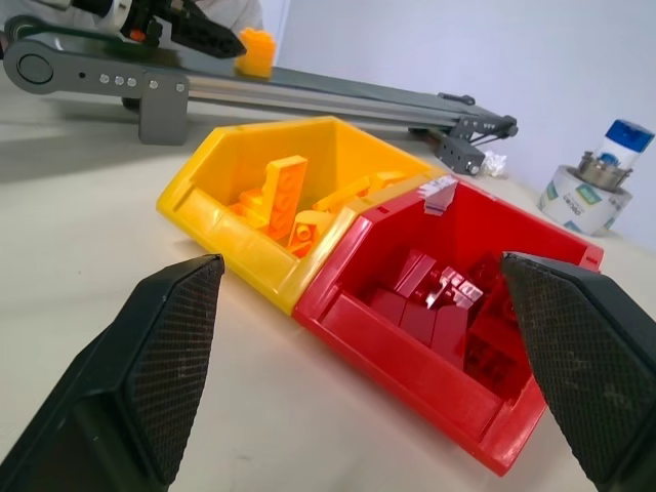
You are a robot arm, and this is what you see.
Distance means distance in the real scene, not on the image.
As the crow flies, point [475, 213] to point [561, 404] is 23.3cm.
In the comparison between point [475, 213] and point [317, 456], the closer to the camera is point [317, 456].
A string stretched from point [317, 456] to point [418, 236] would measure 15.2cm.
